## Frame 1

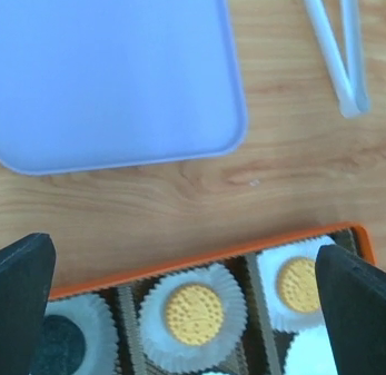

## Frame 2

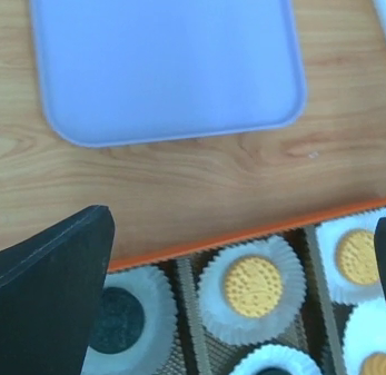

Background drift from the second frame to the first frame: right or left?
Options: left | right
left
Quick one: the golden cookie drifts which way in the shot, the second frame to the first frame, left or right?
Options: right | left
left
